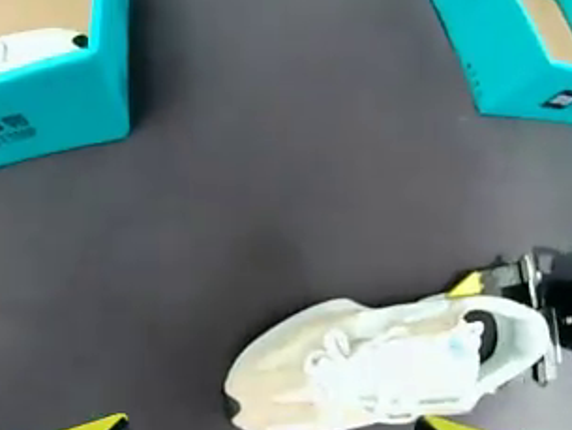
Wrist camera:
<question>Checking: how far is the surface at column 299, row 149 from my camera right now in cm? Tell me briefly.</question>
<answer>Depth: 39.5 cm.</answer>
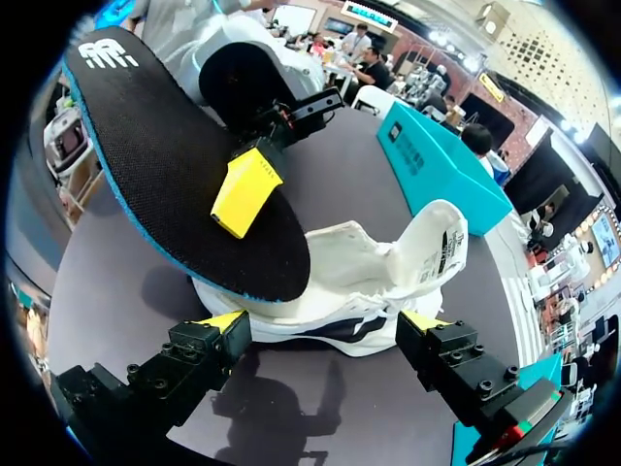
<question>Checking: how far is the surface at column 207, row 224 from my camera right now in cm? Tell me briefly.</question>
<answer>Depth: 7.7 cm.</answer>
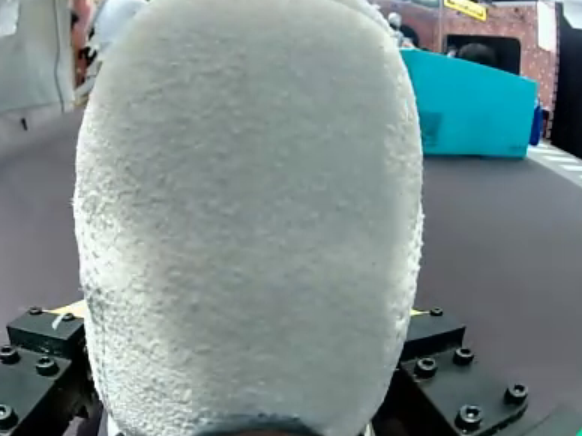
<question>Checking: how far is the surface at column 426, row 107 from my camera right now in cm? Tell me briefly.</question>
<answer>Depth: 37.5 cm.</answer>
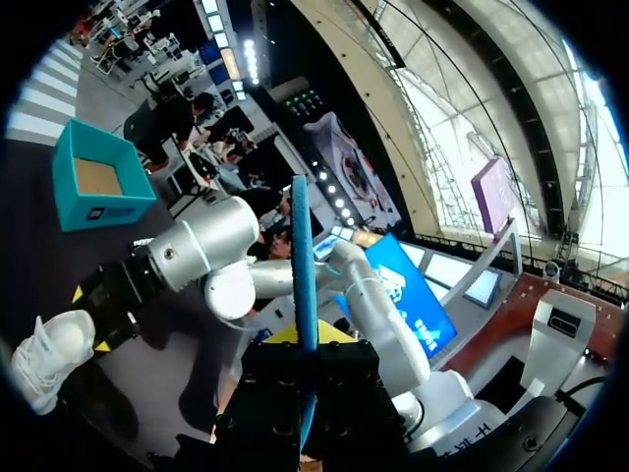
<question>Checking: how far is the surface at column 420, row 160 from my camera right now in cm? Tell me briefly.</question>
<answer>Depth: 506.5 cm.</answer>
